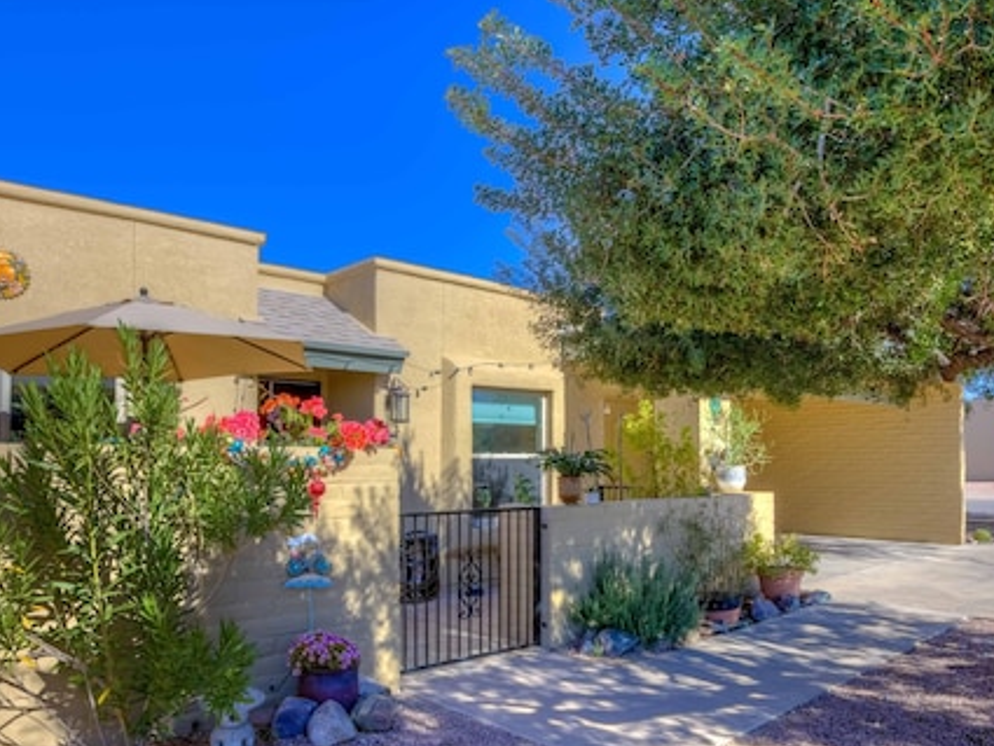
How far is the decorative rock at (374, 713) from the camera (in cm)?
484.4
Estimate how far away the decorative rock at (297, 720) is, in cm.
469.1
